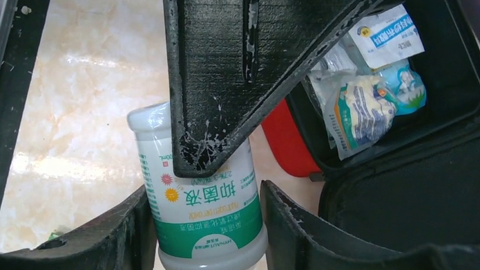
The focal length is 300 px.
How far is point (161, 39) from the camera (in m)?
0.359
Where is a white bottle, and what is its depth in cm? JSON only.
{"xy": [206, 209], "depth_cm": 10.1}
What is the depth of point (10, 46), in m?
0.326
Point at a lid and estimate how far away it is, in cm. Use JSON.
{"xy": [421, 197], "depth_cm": 31.6}
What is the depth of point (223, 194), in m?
0.101
